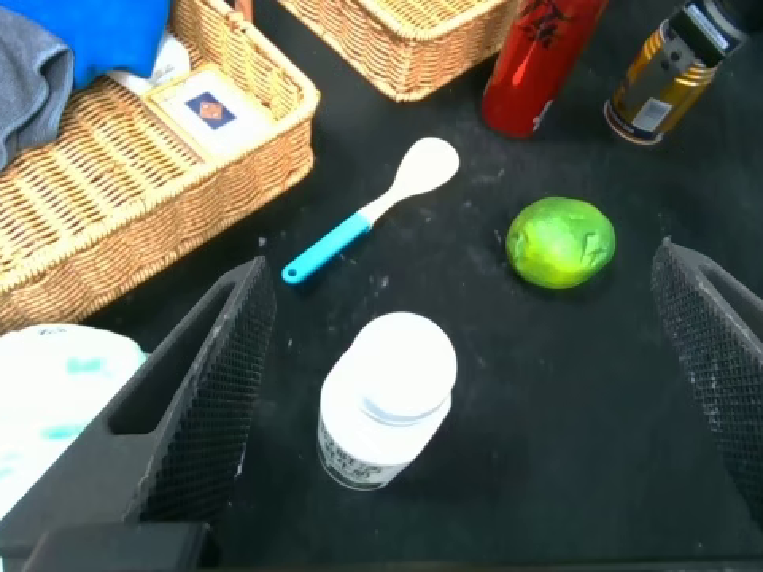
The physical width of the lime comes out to 7.1 cm.
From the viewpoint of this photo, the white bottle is 18.3 cm away.
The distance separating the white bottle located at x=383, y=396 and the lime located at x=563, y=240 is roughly 21.1 cm.
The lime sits 34.8 cm from the camera.
